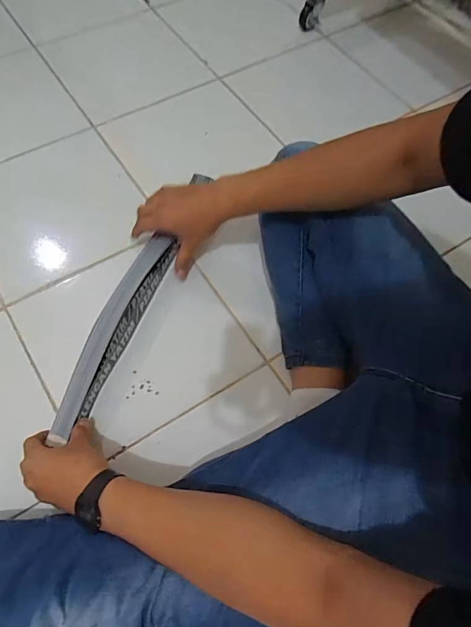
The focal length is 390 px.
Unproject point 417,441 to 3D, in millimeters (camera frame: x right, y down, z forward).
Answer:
(186, 134, 390)

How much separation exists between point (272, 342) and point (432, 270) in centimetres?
23.6

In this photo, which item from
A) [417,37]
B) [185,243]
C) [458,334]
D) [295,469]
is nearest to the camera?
[295,469]

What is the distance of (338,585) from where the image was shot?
263 millimetres

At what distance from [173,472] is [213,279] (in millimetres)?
306

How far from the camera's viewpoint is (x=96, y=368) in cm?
53.4

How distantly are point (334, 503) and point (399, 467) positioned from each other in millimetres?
75

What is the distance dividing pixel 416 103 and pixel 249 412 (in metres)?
0.811

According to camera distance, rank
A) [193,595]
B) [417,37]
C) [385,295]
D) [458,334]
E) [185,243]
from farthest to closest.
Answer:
[417,37] → [185,243] → [385,295] → [458,334] → [193,595]

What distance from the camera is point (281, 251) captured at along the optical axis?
0.593 m

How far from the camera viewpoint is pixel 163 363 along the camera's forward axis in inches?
22.70

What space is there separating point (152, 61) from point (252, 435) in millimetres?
915

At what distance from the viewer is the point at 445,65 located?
95.8 centimetres

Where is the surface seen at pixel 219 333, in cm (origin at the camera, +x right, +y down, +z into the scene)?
(-2.6, 3.7, 61.2)

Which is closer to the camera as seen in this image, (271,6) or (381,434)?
(381,434)

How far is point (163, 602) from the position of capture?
1.056ft

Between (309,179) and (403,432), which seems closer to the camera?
(403,432)

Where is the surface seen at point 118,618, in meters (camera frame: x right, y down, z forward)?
(-0.103, 0.271, 0.308)

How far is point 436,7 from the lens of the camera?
109.2 centimetres

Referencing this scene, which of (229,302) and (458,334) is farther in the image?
(229,302)

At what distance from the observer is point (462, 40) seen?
1004mm

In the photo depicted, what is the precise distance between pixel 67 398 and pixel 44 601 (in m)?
0.237

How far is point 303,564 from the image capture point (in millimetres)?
285
